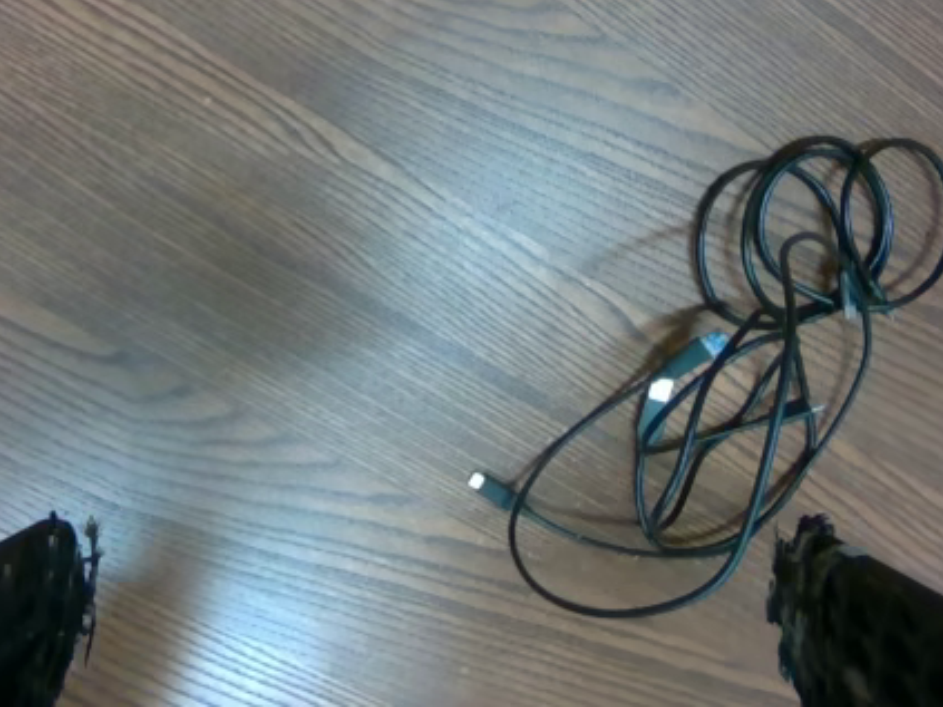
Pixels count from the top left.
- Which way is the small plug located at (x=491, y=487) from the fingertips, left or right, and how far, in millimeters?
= right by 29
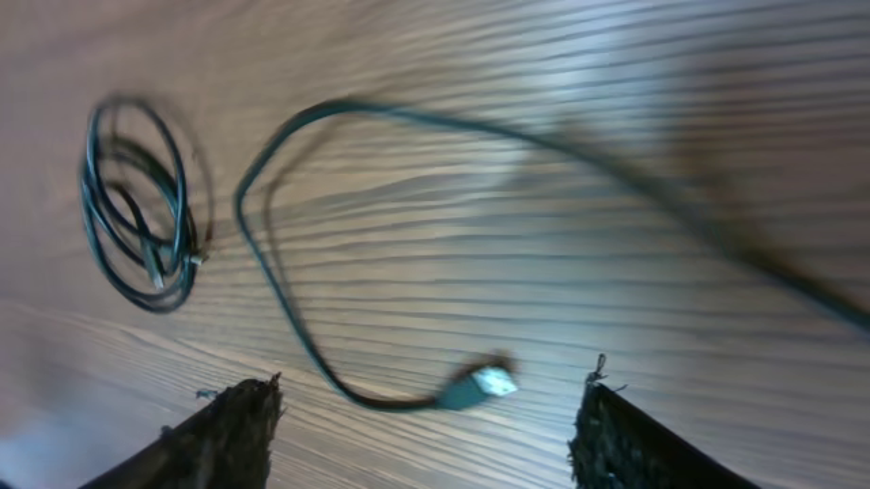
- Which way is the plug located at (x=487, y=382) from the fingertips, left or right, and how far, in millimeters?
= right by 26
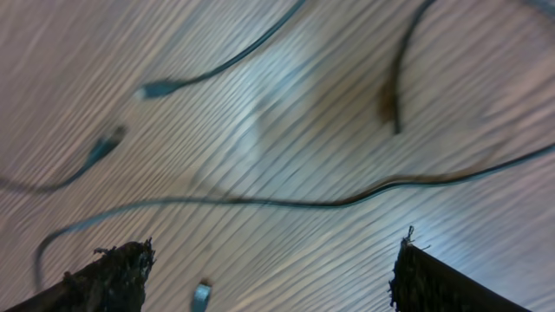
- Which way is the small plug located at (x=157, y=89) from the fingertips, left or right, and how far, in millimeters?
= left by 98
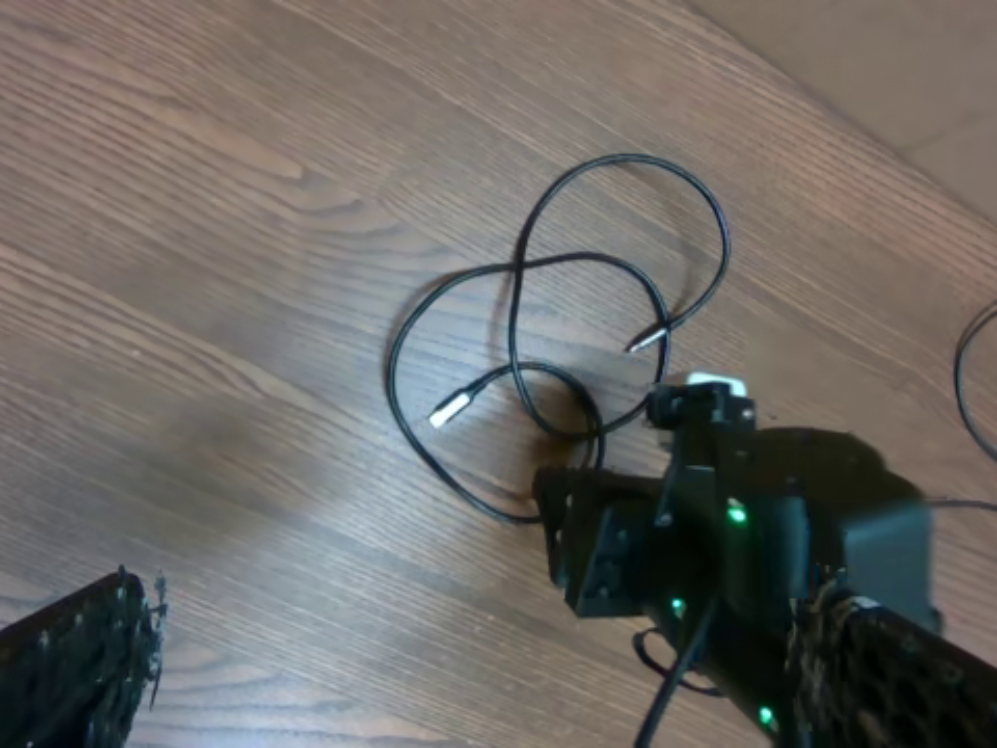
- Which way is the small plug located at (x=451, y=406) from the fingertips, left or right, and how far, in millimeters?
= left by 21
